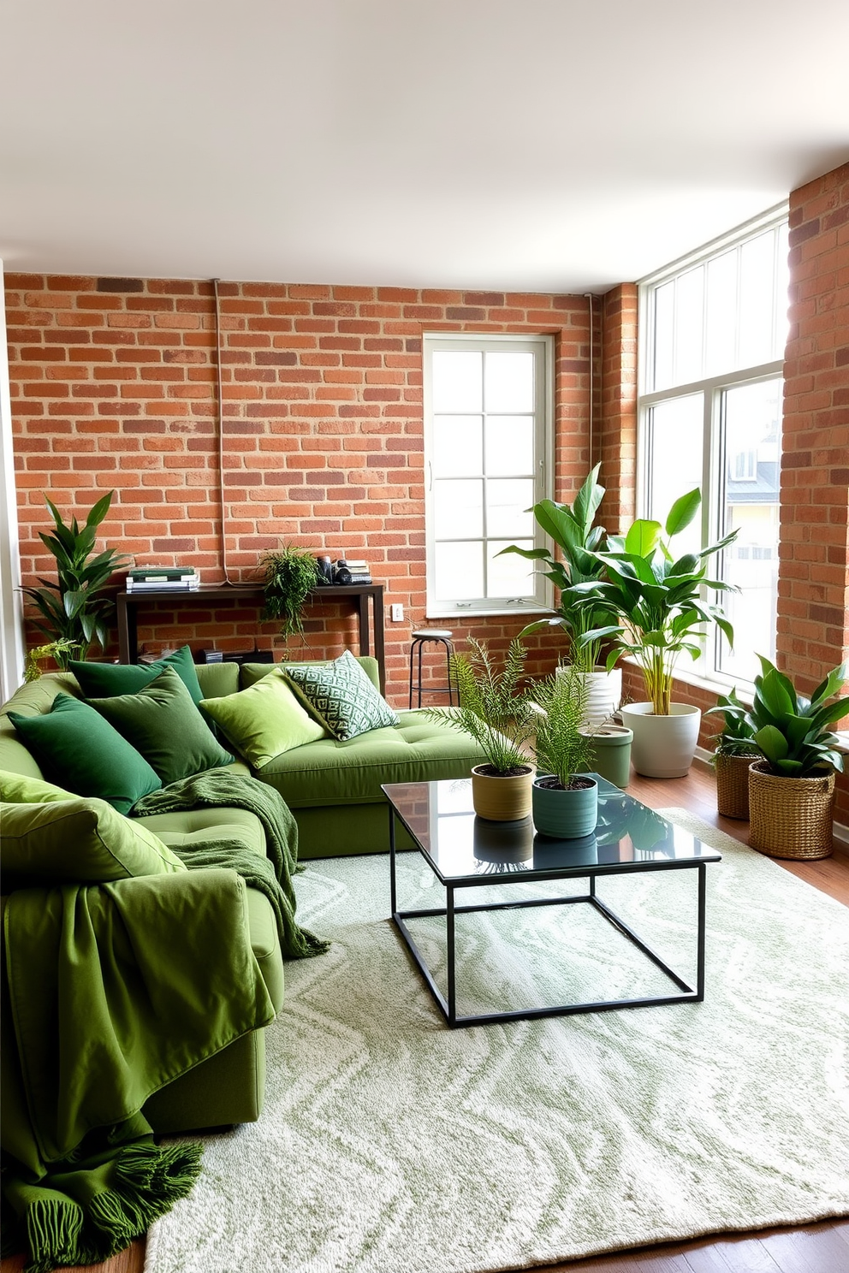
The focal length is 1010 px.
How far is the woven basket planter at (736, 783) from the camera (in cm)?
424.6
